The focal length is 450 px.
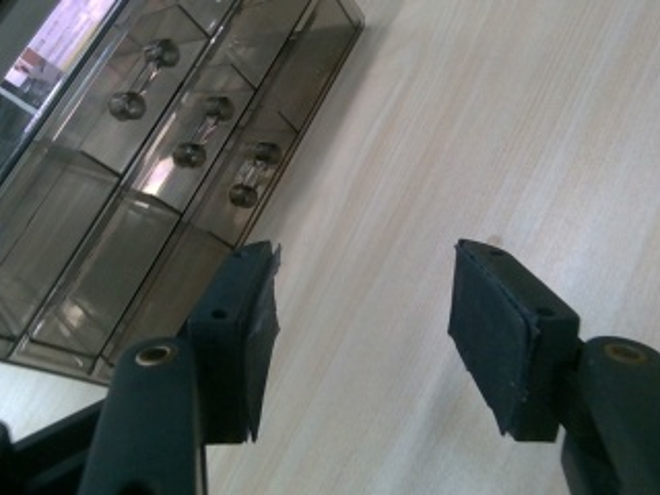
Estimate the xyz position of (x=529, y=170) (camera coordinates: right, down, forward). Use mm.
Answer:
(74, -29, 167)

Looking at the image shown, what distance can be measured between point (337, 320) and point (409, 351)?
3.4cm

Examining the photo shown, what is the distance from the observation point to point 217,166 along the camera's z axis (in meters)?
0.210

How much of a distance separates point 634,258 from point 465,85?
105 mm

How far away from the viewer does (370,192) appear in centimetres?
20.3

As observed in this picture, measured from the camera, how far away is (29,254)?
160 mm

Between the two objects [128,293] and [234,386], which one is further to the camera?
[128,293]

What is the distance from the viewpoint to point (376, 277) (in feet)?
0.596

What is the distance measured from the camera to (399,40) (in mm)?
238

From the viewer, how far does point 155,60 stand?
0.574 feet

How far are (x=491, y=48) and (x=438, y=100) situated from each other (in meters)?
0.033

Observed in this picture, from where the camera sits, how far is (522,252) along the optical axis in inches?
6.10

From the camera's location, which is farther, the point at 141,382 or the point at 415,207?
the point at 415,207

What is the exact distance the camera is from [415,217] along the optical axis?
0.605 ft

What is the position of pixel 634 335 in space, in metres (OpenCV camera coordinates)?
(0.087, 0.025, 0.128)

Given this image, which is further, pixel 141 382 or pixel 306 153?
pixel 306 153

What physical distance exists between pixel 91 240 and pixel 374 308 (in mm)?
115

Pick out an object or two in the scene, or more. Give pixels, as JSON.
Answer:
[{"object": "smoky transparent drawer box", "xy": [120, 186]}]
